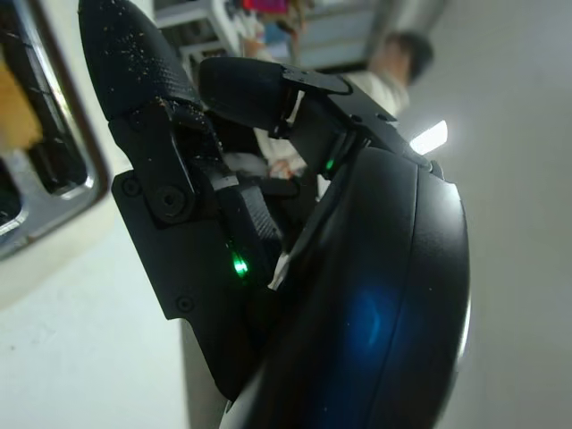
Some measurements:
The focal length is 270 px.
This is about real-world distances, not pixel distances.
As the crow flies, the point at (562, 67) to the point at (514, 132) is 64.4 cm.
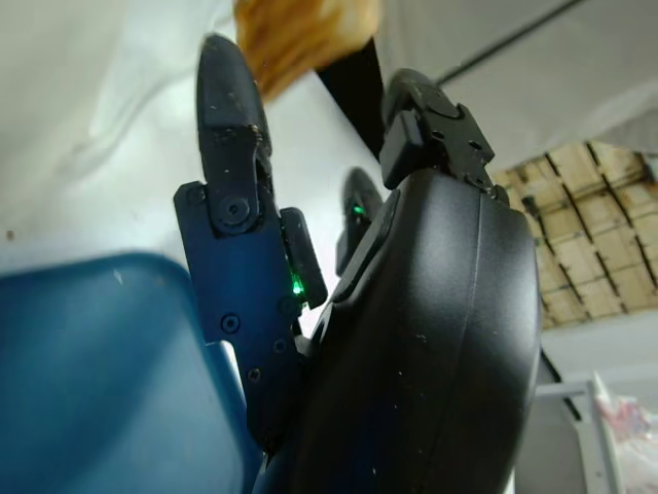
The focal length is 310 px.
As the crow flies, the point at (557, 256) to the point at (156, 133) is 335.8 cm.
